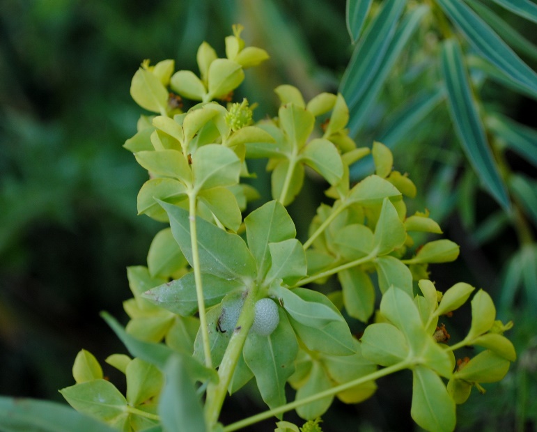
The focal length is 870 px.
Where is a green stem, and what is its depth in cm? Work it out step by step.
Location: (318, 395)
Edge pixels: (223, 430), (413, 361)
Size in pixels = sqrt((413 - 223)^2 + (430 - 361)^2) = 202 px
True size: about 4.0 cm
Distance = focal length * true size / size in pixels = 870 * 4.0 / 202 = 17.2 cm
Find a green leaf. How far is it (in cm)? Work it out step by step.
Location: (469, 122)
Edge pixels: (450, 3), (506, 208)
Size in pixels = sqrt((506 - 450)^2 + (208 - 3)^2) = 213 px
True size: about 6.8 cm
Distance = focal length * true size / size in pixels = 870 * 6.8 / 213 = 27.8 cm
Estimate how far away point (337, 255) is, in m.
0.20
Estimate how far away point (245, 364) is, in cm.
18.7
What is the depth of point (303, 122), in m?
0.20
